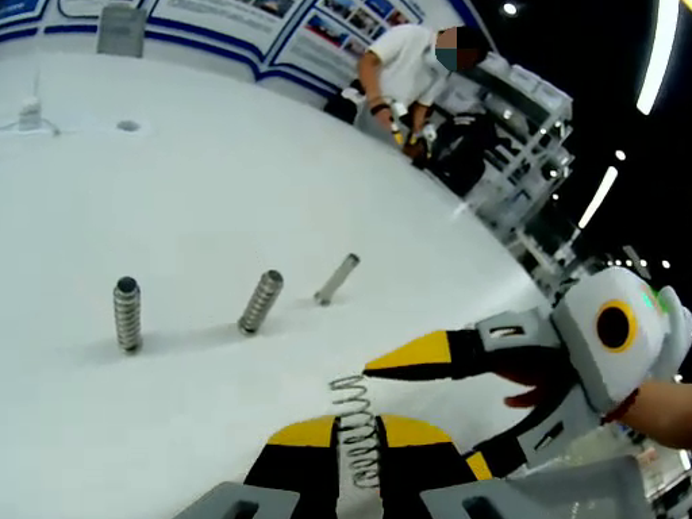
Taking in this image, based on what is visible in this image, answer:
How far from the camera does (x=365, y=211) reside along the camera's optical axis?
515 mm

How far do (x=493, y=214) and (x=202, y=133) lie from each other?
123.72 inches

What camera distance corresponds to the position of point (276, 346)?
208mm

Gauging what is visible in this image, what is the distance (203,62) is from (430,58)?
1480 mm

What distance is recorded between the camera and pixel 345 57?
2.002m

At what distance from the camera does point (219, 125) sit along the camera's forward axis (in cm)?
44.8

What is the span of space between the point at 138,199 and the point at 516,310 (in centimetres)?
83.8

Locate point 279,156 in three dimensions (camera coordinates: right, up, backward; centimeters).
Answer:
(-12.0, 18.7, -48.5)

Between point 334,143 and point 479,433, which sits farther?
point 334,143

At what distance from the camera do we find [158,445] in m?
0.107

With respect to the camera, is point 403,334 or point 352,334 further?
point 403,334

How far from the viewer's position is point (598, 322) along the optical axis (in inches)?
4.43

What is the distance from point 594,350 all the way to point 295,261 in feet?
0.890

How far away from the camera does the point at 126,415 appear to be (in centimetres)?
10.7

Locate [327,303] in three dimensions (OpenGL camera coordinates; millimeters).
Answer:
(-18, -42, -275)

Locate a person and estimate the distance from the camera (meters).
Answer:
(404, 65), 1.151 meters

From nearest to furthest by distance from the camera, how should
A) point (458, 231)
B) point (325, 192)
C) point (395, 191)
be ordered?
point (325, 192) → point (395, 191) → point (458, 231)

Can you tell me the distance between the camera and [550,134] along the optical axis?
200.7cm
